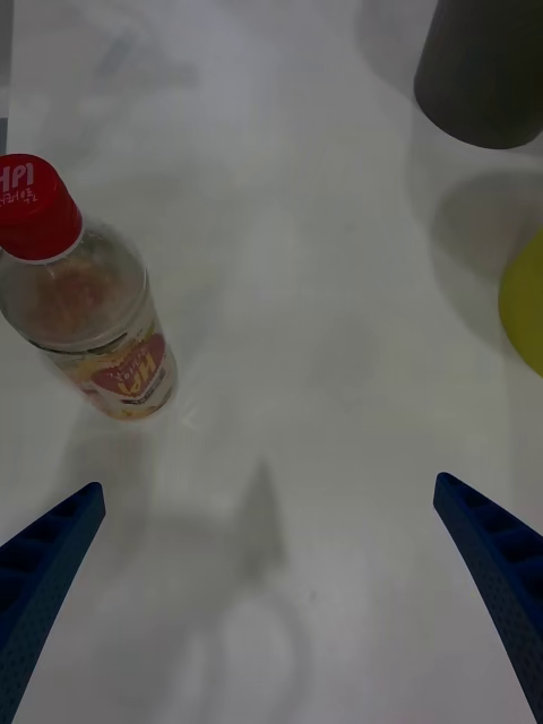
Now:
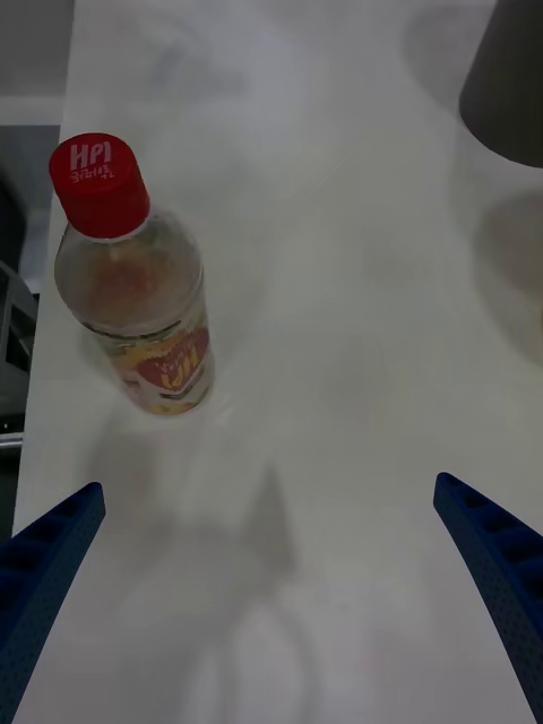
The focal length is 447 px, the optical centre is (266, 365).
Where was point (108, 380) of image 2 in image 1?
[71, 388]
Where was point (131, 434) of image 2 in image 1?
[98, 440]
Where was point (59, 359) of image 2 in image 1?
[20, 369]
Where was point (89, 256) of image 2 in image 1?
[26, 276]
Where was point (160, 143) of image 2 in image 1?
[112, 141]
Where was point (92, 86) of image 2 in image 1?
[38, 83]
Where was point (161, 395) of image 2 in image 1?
[122, 401]
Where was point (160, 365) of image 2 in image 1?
[114, 375]
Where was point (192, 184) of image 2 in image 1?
[148, 183]
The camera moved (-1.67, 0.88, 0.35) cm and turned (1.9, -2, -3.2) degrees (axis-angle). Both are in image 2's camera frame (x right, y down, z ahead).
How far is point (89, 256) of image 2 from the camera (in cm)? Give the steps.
In image 1: (26, 276)
Lens distortion: small
Without the rotation = (26, 276) rotated by (-1.9, 2, 3.2) degrees = (52, 280)
Shift in x = 52 − 89 = -37 px
Pixels from centre = 52 − 266 = -214 px
Depth = (focal length × move right − pixels from centre × move ahead) ÷ shift = (447 × (-1.67) − (-214) × 0.35) ÷ (-37) = (-746.49 − (-74.9)) ÷ (-37) = -671.59 ÷ (-37) = 18.2 cm
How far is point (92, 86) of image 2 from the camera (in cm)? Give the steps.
In image 1: (38, 83)
Lens distortion: too large to triangulate
Depth ≈ 45.4 cm
